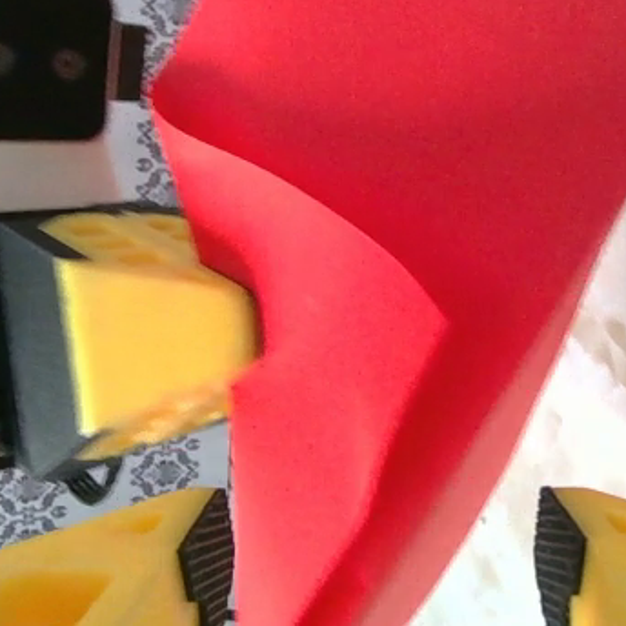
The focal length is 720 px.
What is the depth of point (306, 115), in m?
0.134
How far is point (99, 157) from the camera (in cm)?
20.1
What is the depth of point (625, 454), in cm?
23.0
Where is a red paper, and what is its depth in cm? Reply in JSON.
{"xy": [463, 11], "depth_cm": 12.8}
